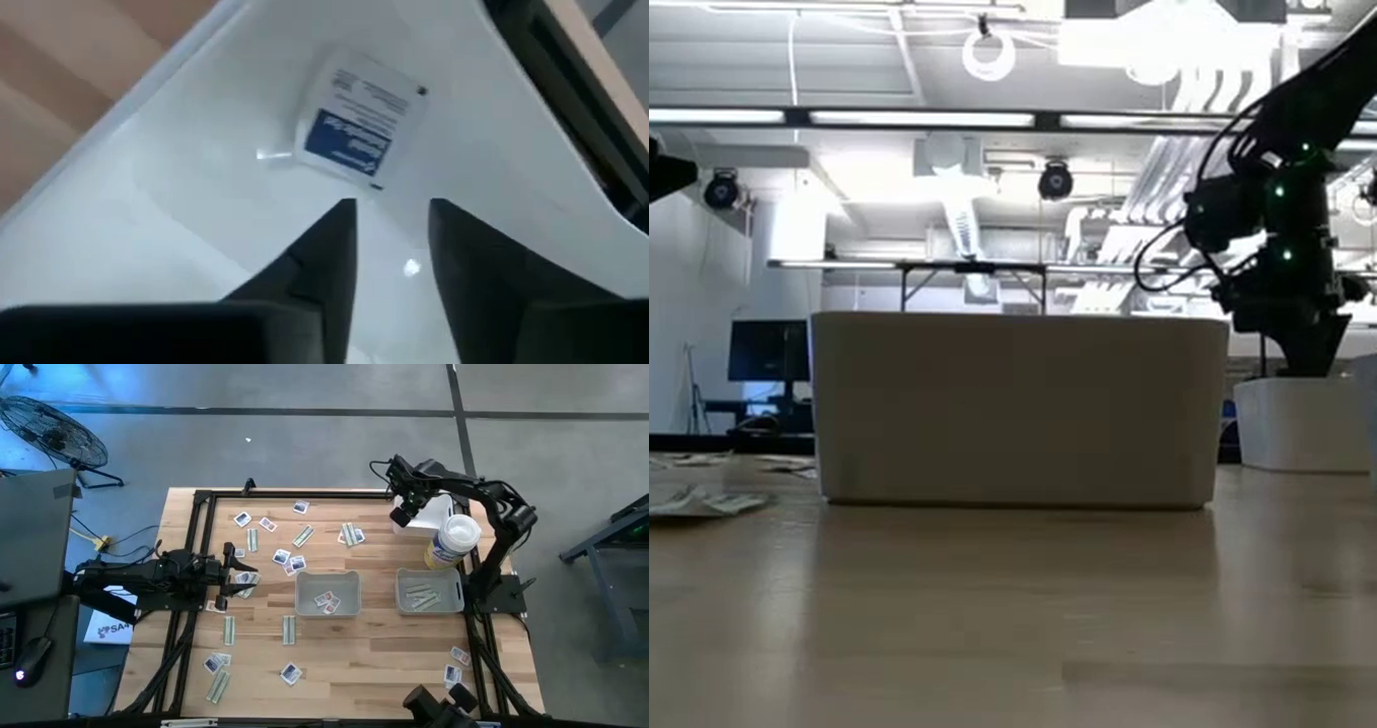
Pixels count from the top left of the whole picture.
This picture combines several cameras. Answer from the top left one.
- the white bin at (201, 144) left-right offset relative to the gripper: 7 cm to the left.
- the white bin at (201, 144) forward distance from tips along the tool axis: 6 cm.
